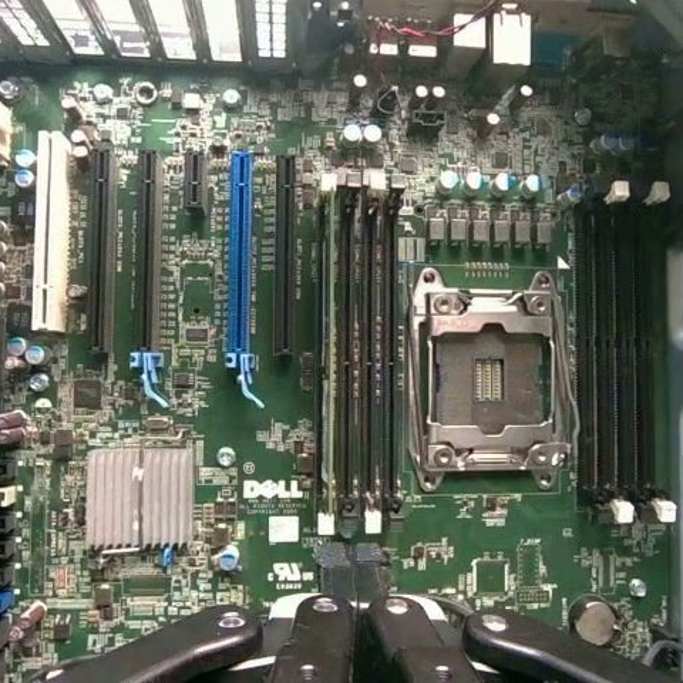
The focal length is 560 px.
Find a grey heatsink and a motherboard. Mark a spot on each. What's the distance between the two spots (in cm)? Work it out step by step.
Grey heatsink: pixel (138, 487), depth: about 24.6 cm
Motherboard: pixel (312, 349), depth: about 26.3 cm
Offset in the image plane: about 9.8 cm
Depth offset = 26.3 - 24.6 = 1.7 cm
Straight-line distance = sqrt(offset in the image plane^2 + depth offset^2) = sqrt(9.8^2 + 1.7^2) = 9.9 cm
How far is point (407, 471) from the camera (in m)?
0.263
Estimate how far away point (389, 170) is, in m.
0.270
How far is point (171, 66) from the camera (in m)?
0.262
